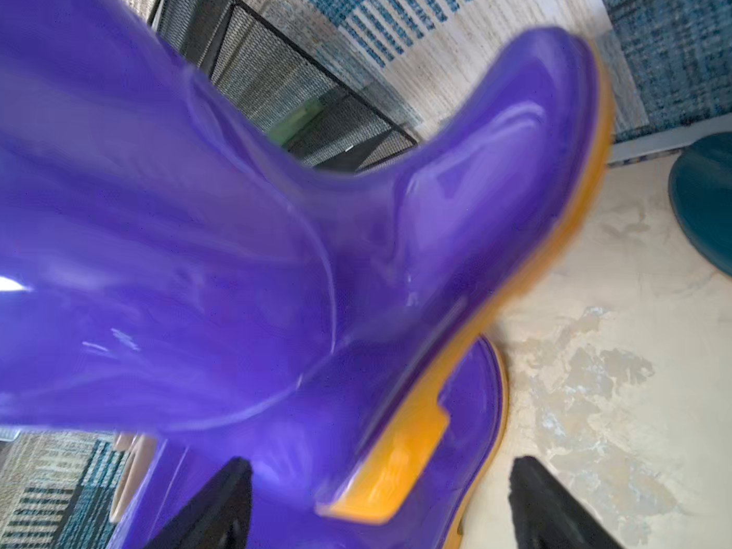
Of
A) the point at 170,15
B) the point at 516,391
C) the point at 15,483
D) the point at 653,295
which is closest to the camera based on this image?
the point at 653,295

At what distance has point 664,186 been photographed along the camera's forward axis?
0.303 meters

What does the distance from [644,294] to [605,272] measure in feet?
0.121

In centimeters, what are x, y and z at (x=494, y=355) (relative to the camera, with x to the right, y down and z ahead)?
(12.9, 7.5, 34.3)

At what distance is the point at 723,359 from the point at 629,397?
0.210 feet

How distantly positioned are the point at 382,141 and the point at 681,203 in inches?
13.32

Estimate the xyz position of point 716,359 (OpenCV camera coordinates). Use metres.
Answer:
(0.249, 0.056, 0.236)

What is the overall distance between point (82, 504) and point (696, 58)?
96.7 centimetres

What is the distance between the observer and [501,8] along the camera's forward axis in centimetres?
30.4

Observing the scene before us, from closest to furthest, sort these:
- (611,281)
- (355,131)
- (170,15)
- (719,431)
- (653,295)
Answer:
1. (719,431)
2. (653,295)
3. (611,281)
4. (170,15)
5. (355,131)

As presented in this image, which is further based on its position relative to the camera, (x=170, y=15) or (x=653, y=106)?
(x=170, y=15)

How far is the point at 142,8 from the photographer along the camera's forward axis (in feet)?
1.417

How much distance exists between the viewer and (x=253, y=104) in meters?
0.536

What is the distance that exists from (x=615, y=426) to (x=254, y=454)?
28.5 centimetres

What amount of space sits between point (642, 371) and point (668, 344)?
0.089 feet

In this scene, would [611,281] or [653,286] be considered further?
[611,281]

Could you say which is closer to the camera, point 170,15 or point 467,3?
point 467,3

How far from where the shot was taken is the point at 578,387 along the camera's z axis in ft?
0.973

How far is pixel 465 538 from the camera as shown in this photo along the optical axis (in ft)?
1.058

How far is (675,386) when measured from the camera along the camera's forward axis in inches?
9.76

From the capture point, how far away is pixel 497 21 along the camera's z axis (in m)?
0.314

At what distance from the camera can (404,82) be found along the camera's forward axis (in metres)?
0.410

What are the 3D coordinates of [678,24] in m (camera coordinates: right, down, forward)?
(0.243, -0.181, 0.265)
